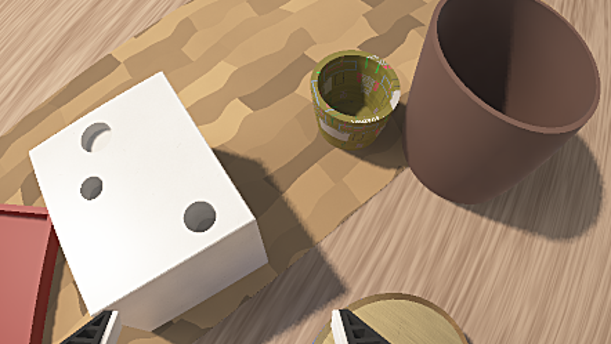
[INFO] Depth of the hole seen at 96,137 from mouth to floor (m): 0.007
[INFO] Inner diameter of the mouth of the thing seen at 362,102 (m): 0.044
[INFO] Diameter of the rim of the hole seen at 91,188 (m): 0.012
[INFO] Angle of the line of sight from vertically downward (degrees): 25
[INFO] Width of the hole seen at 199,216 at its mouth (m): 0.014
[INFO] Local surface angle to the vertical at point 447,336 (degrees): 89
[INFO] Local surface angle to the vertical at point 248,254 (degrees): 0
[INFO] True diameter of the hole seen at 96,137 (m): 0.017
